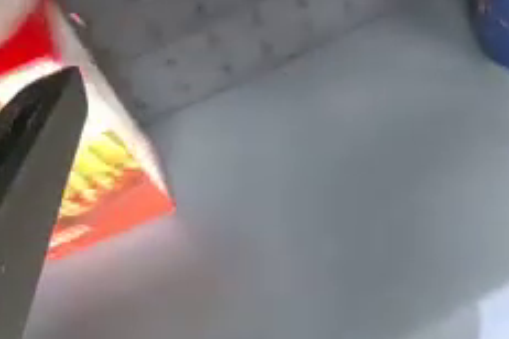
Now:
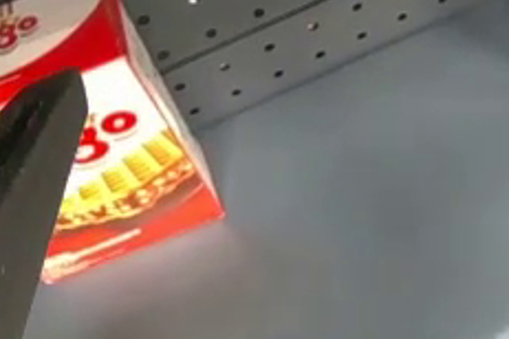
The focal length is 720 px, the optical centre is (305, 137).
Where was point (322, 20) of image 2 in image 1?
[268, 15]
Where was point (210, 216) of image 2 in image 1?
[159, 211]
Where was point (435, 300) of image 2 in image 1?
[380, 290]
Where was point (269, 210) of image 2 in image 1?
[218, 204]
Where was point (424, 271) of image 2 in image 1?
[369, 262]
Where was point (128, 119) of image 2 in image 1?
hidden
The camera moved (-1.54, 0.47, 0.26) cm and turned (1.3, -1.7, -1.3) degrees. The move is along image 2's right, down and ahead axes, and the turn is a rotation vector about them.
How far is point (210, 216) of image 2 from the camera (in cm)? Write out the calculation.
Match in image 1: (159, 211)
Lens distortion: small
Corrected for the turn = (159, 211) rotated by (-1.3, 1.7, 1.3) degrees = (179, 224)
Shift in x = 179 - 210 = -31 px
Pixels from centre = 179 - 305 = -126 px
Depth = (focal length * move right - pixels from centre * move ahead) / shift = (720 * (-1.54) - (-126) * 0.26) / (-31) = (-1108.8 - (-32.76)) / (-31) = -1076.04 / (-31) = 34.7 cm
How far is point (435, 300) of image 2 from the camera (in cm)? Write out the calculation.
Match in image 1: (380, 290)
Lens distortion: small
Corrected for the turn = (380, 290) rotated by (-1.3, 1.7, 1.3) degrees = (398, 310)
Shift in x = 398 - 435 = -37 px
Pixels from centre = 398 - 305 = 93 px
Depth = (focal length * move right - pixels from centre * move ahead) / shift = (720 * (-1.54) - 93 * 0.26) / (-37) = (-1108.8 - 24.18) / (-37) = -1132.98 / (-37) = 30.6 cm
